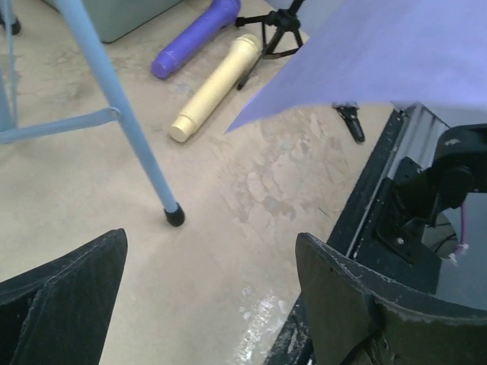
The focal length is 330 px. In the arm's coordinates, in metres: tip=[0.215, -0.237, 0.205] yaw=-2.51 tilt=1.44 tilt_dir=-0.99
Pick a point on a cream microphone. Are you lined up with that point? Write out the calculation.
Cream microphone: at (239, 60)
Going straight down, the gripper lands at: (145, 320)
Offset right in the picture: about 0.082 m
Offset up in the picture: about 0.355 m
Picture right, in the arm's axes = (cos(yaw), sin(yaw)) = (cos(-2.51), sin(-2.51)) = (-0.807, -0.590)
Picture up, in the arm's axes = (-sin(yaw), cos(yaw)) = (0.590, -0.807)
Move = offset right * picture right + offset up * picture up = 0.082 * (-0.807, -0.590) + 0.355 * (0.590, -0.807) = (0.143, -0.335) m
New position = tip + move = (0.215, -0.237) + (0.143, -0.335) = (0.358, -0.572) m
Length of the move = sqrt(0.143^2 + (-0.335)^2) = 0.364 m
Lined up (within 0.02 m)? 0.364 >= 0.02, so no
